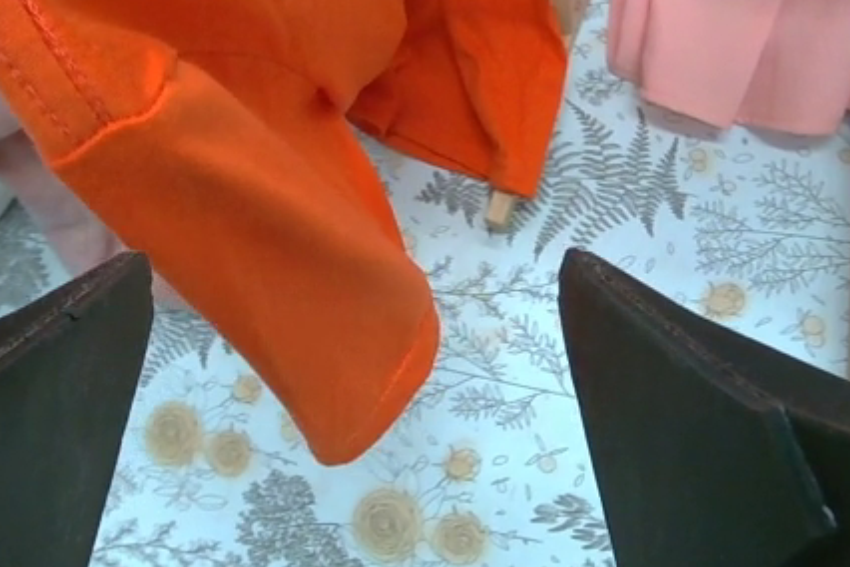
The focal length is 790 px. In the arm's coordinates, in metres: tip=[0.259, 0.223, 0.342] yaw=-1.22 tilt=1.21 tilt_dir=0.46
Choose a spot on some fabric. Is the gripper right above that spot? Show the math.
Fabric: pixel (767, 6)
Where the gripper would land: (525, 375)
Gap right in the image ≈ 0.147 m
Gap up in the image ≈ 0.188 m
Image right, in the arm's axes = (cos(yaw), sin(yaw)) = (cos(-1.22), sin(-1.22)) = (0.344, -0.939)
Image up, in the arm's axes = (-sin(yaw), cos(yaw)) = (0.939, 0.344)
Move = gap right × image right + gap up × image up = 0.147 × (0.344, -0.939) + 0.188 × (0.939, 0.344) = (0.227, -0.073) m
Target = tip + move = (0.259, 0.223) + (0.227, -0.073) = (0.486, 0.150) m
Length of the move = √(0.227² + (-0.073)²) = 0.238 m
Lined up (within 0.02 m)? 0.238 ≥ 0.02, so no
